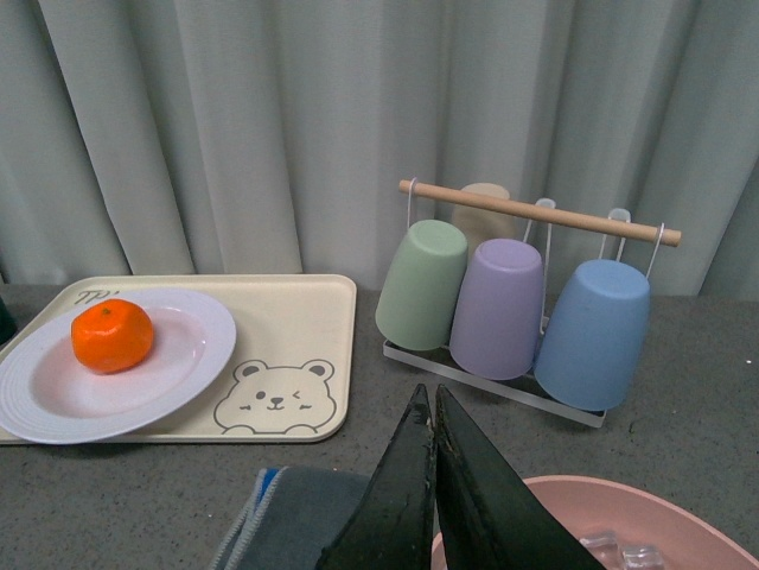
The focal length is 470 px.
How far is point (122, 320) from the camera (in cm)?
47.2
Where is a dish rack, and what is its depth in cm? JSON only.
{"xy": [523, 388], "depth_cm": 45.6}
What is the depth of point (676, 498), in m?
0.375
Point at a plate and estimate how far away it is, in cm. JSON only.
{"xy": [53, 400], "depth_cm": 44.5}
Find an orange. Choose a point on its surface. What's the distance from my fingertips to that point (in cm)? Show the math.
Where the fingertips would meet: at (417, 397), depth ≈ 10.0 cm
Orange: at (112, 335), depth ≈ 46.0 cm
Forward = object depth − fingertip depth = 46.0 − 10.0 = 36.0 cm
Right of the fingertips ≈ -27.1 cm
Down from the fingertips ≈ 2.1 cm
Total distance = √(forward² + right² + down²) = √(36.0² + (-27.1)² + 2.1²) = 45.1 cm
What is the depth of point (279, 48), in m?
0.489
